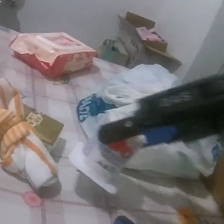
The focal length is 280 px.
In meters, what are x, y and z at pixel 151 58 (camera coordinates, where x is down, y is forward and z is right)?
(-0.397, 2.013, 0.304)

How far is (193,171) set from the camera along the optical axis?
15.62 inches

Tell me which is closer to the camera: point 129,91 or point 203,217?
point 203,217

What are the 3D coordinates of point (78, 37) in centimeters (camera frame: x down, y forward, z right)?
(-61.7, 219.5, -25.3)

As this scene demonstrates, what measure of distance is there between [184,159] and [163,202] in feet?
0.219

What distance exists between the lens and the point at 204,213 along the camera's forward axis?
1.270 feet

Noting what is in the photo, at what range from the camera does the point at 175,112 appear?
0.695 ft

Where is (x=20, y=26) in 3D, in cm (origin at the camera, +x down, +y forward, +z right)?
(-68.1, 199.7, -68.0)

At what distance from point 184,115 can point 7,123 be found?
17.9 centimetres

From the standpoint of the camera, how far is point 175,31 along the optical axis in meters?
2.098

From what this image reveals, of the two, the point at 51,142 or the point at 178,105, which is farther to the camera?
the point at 51,142

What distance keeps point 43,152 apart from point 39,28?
1969 mm

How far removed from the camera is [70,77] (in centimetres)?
58.2

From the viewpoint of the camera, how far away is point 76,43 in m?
0.626

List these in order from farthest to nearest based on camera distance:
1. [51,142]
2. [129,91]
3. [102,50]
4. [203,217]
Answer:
[102,50]
[129,91]
[203,217]
[51,142]

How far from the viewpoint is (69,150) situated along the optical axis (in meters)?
0.367

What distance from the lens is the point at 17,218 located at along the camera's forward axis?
0.776 ft

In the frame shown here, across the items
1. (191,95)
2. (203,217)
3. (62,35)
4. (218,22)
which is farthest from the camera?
(218,22)

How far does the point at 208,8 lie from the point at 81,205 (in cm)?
189.0

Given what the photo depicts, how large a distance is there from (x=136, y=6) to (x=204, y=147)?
2.045m

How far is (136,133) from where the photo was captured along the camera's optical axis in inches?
9.59

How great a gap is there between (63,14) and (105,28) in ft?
1.186
